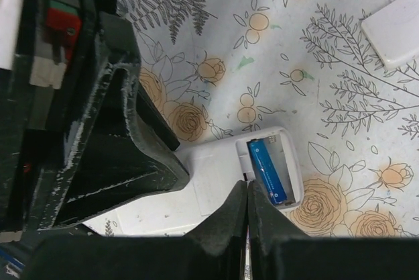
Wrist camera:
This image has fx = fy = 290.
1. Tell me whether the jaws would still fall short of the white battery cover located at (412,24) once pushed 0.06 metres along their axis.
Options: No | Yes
Yes
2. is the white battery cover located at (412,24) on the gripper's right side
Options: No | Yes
Yes
